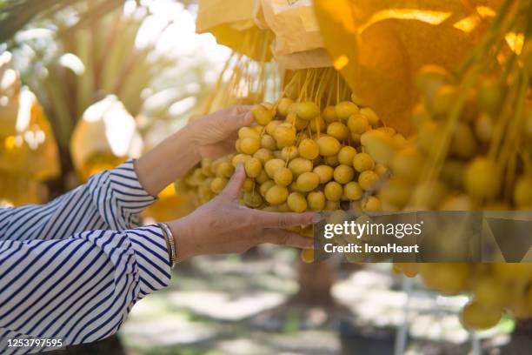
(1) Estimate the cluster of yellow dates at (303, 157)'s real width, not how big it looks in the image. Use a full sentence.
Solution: The span of the cluster of yellow dates at (303, 157) from edge to edge is 0.28 m.
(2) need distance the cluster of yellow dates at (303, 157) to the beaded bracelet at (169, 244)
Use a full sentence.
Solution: The distance from the cluster of yellow dates at (303, 157) to the beaded bracelet at (169, 244) is 0.23 m.
